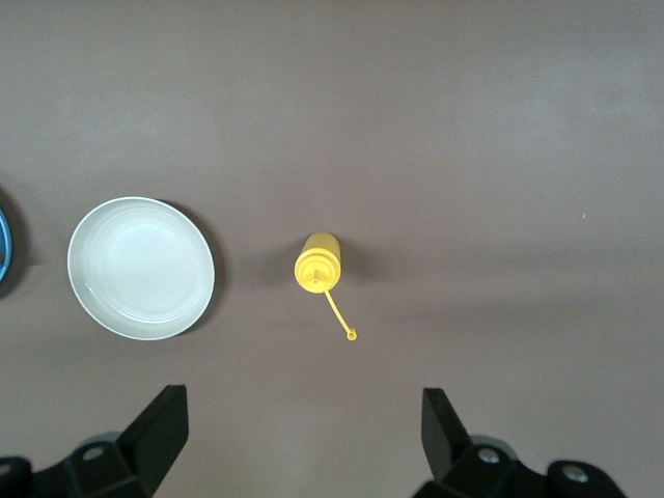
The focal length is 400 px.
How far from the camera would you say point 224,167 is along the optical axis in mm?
530

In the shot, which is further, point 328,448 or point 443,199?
point 328,448

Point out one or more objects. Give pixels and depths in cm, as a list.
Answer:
- yellow mustard bottle (317,265): 40.2 cm
- empty cream plate (140,267): 55.3 cm

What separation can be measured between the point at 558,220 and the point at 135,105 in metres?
0.579

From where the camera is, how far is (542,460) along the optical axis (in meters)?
0.606

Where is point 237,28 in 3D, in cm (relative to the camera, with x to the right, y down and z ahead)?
(-12.2, -27.7, 49.7)

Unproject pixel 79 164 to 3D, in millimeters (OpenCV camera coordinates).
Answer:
(-342, -116, 533)

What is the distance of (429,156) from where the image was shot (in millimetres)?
523

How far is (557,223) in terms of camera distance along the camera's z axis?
0.537 metres

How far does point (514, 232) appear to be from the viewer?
541 mm

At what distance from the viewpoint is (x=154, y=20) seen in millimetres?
497

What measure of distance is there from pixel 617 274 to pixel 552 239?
10.7 cm

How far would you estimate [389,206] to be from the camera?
53.6 centimetres

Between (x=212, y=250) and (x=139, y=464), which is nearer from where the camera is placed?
(x=139, y=464)

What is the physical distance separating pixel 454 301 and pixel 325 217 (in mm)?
215

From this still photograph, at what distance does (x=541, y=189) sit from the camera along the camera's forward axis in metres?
0.529

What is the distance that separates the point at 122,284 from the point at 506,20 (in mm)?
610

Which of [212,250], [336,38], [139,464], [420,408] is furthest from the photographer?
[420,408]
